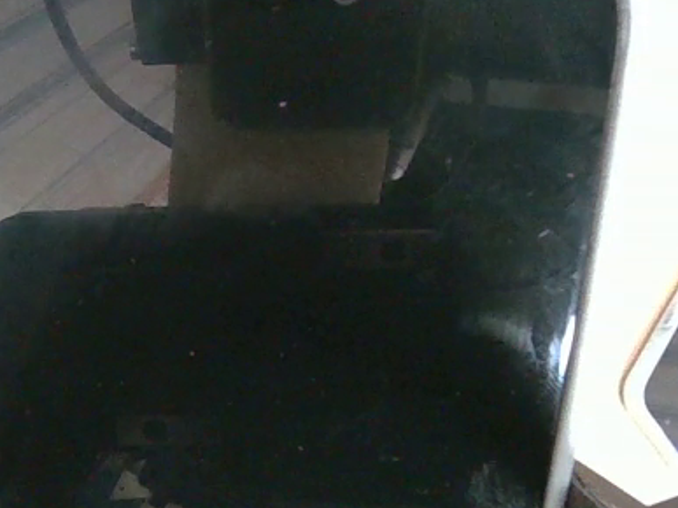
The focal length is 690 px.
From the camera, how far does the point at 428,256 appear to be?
0.253ft

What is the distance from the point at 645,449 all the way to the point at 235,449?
1.155 ft

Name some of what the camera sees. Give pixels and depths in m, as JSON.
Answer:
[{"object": "phone", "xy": [277, 319], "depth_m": 0.077}]

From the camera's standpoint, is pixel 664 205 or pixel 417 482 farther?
pixel 664 205

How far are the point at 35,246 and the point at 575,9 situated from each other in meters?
0.061

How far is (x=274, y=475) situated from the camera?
8.2 cm

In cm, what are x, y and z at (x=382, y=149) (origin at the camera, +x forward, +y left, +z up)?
(7.3, -0.4, 1.1)

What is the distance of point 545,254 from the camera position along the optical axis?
0.079m

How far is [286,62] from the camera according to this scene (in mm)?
70

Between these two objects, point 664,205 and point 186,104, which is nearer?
point 186,104

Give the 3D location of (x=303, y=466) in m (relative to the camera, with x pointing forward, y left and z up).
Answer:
(0.082, 0.004, -0.026)

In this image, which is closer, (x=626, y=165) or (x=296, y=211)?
(x=296, y=211)

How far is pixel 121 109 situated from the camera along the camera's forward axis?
6.9 centimetres

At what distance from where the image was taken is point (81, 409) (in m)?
0.077

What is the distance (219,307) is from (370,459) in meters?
0.026

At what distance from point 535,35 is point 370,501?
0.056 meters

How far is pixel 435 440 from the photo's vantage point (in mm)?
83

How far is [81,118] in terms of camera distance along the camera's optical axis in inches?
2.71
